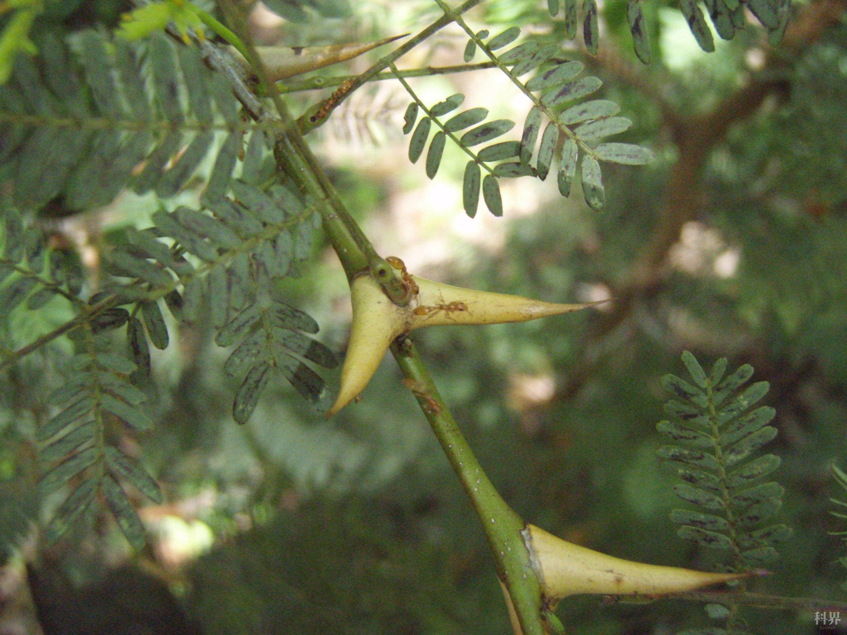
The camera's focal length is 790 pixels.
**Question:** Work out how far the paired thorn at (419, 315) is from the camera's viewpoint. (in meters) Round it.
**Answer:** 0.08 m

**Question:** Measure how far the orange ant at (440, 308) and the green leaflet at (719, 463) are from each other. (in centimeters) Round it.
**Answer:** 4 cm

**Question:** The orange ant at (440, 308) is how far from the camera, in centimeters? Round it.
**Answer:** 8 cm

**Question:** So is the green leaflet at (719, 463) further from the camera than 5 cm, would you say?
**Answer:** yes

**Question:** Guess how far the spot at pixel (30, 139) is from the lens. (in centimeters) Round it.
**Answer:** 7 cm

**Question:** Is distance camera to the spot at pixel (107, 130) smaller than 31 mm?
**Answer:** no

